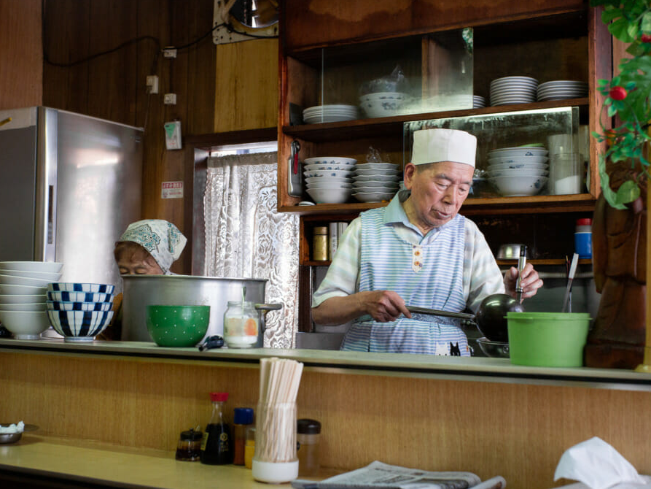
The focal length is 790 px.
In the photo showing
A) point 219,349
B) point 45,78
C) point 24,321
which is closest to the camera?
point 219,349

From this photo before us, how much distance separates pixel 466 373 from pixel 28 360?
1312mm

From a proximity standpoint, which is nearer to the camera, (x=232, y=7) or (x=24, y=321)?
(x=24, y=321)

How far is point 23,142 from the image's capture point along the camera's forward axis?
13.8ft

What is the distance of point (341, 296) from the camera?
8.70 ft

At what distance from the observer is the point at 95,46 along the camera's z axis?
5.08 metres

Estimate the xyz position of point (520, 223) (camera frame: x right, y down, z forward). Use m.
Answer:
(0.90, -0.10, 3.66)

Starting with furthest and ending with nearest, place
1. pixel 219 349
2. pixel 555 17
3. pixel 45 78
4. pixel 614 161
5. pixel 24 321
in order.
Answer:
pixel 45 78 → pixel 555 17 → pixel 24 321 → pixel 219 349 → pixel 614 161

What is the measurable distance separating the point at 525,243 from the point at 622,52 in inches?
37.1

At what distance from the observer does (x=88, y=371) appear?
210 cm

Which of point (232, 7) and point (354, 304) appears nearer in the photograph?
point (354, 304)

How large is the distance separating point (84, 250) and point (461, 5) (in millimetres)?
2401

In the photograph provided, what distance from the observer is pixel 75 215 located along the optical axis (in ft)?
14.2

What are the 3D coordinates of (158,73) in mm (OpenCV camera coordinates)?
(-1028, -1052, 4845)

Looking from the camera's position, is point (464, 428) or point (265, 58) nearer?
point (464, 428)

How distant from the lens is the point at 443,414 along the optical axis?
5.29 feet

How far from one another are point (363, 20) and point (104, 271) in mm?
2050

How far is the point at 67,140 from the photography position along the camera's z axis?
4.28 meters

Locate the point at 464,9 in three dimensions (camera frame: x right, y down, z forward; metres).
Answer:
(0.61, -1.03, 3.46)

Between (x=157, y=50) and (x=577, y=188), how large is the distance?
2.78 meters

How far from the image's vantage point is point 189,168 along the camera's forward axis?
4.68 metres

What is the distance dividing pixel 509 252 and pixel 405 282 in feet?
3.04

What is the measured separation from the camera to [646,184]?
145 cm
